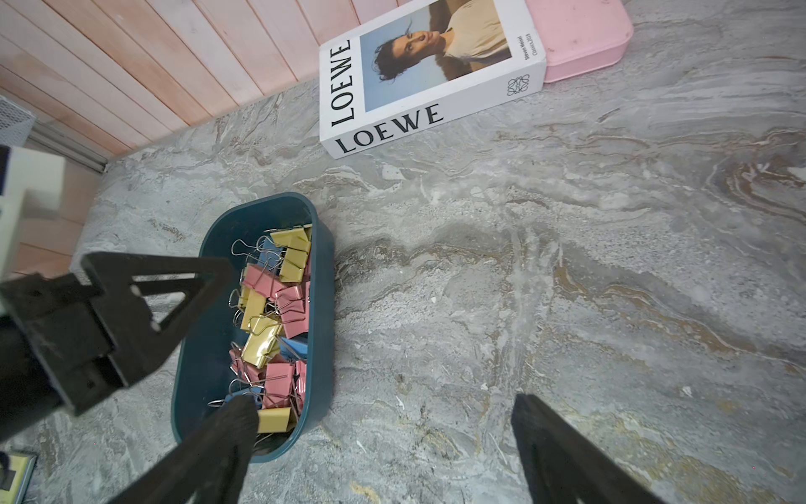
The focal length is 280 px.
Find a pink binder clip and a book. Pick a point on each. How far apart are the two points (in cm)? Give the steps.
Pink binder clip: pixel (278, 371), depth: about 29.6 cm
Book: pixel (443, 58), depth: about 34.2 cm
Difference across the image: about 38.3 cm
Depth difference = 34.2 - 29.6 = 4.6 cm
Distance = sqrt(difference across the image^2 + depth difference^2) = sqrt(38.3^2 + 4.6^2) = 38.6 cm
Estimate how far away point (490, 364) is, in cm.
25.9
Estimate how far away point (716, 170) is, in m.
0.248
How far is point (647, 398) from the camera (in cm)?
21.7
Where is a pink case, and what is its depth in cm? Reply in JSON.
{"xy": [583, 28], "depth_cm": 30.1}
